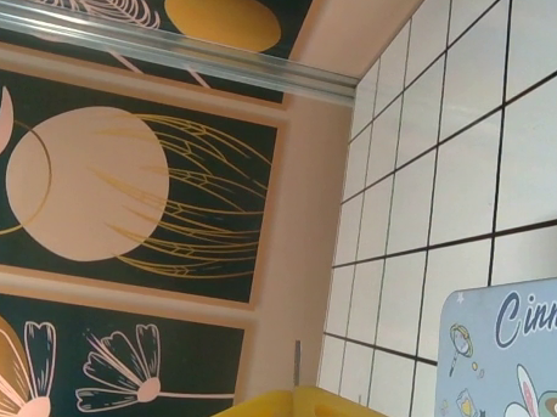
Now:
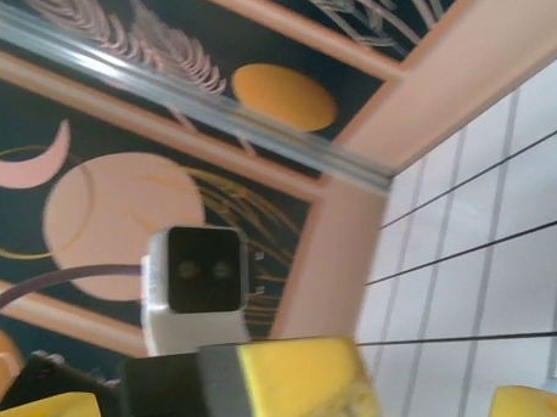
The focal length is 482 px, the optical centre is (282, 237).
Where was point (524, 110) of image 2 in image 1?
out of view
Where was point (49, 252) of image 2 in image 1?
[19, 224]
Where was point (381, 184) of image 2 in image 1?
[345, 94]
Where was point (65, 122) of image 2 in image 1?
[4, 88]
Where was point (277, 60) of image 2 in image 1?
out of view
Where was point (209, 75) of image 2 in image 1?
[140, 10]
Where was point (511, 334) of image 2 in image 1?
[457, 240]
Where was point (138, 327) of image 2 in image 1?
[122, 283]
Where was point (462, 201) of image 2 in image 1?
[413, 101]
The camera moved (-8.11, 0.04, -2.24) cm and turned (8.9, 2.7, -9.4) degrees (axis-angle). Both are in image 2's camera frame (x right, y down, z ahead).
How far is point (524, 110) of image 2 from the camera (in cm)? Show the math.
Same point in image 1: out of view, so can't triangulate
Depth ≈ 52.2 cm
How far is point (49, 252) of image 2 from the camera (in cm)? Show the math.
Same point in image 1: (19, 224)
Lens distortion: small
Without the rotation = (19, 224) rotated by (-8.9, -2.7, 9.4) degrees = (-12, 253)
Parallax in x = -12 − 49 = -61 px
Pixels from centre = -12 − 282 = -294 px
Depth = (focal length × move right − pixels from centre × move ahead) / parallax = (482 × (-8.11) − (-294) × (-2.24)) / (-61) = (-3909.02 − 658.56) / (-61) = -4567.58 / (-61) = 74.9 cm
